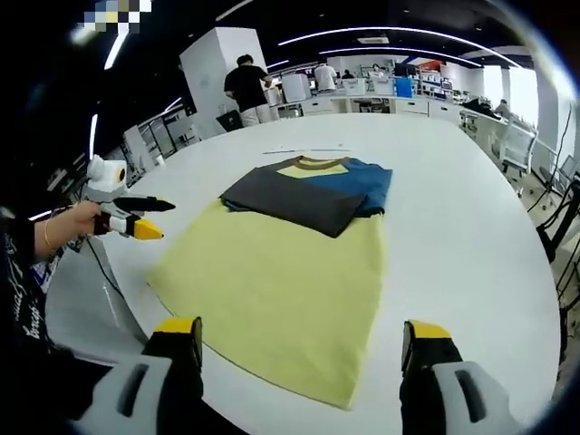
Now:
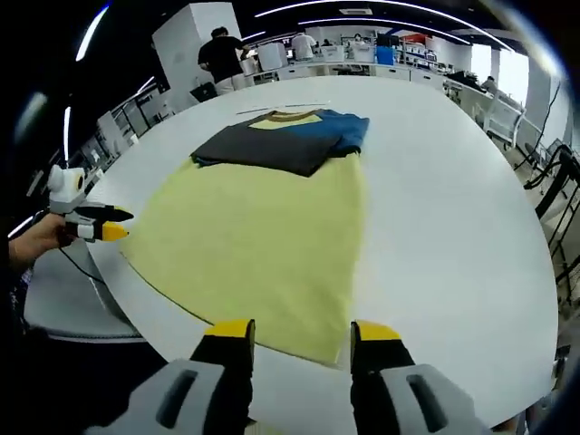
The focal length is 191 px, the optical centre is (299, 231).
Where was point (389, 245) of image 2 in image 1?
[402, 309]
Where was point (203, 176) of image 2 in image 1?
[232, 222]
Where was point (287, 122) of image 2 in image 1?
[314, 171]
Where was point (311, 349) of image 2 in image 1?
[328, 394]
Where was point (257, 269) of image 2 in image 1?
[286, 325]
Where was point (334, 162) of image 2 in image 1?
[359, 223]
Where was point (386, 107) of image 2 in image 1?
[408, 154]
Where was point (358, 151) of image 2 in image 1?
[382, 212]
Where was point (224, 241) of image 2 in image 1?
[255, 295]
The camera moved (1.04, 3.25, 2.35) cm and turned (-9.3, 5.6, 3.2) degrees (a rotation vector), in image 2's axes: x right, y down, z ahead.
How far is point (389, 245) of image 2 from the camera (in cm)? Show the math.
Same point in image 1: (402, 309)
Lens distortion: too large to triangulate
Estimated depth: about 15.3 cm
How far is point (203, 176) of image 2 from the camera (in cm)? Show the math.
Same point in image 1: (232, 222)
Lens distortion: too large to triangulate
Estimated depth: about 28.2 cm
